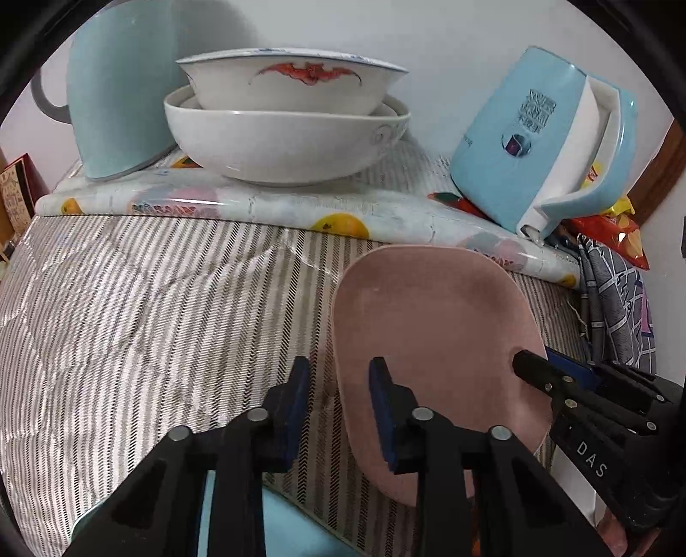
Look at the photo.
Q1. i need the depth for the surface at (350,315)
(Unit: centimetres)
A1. approximately 14.4 cm

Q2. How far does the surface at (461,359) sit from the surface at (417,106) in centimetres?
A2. approximately 29.2 cm

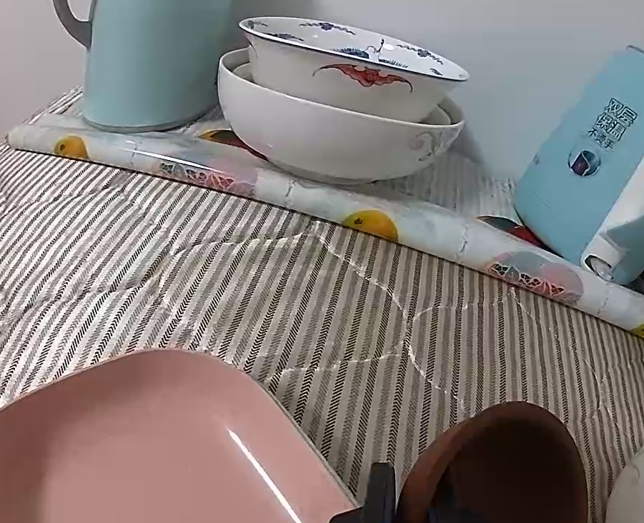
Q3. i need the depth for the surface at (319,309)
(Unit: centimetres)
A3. approximately 25.2 cm

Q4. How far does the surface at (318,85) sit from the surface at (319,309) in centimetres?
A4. approximately 14.2 cm

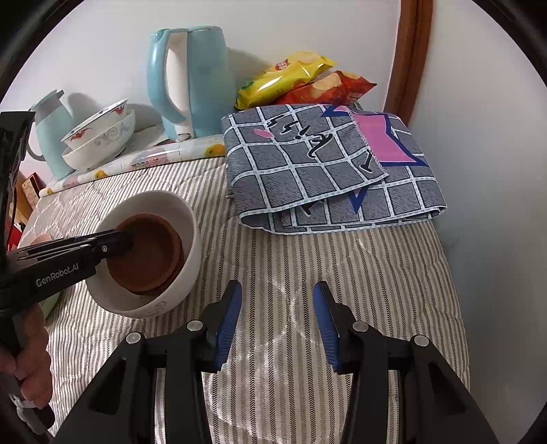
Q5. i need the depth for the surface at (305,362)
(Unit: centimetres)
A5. approximately 15.1 cm

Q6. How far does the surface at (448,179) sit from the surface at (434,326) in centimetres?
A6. approximately 29.5 cm

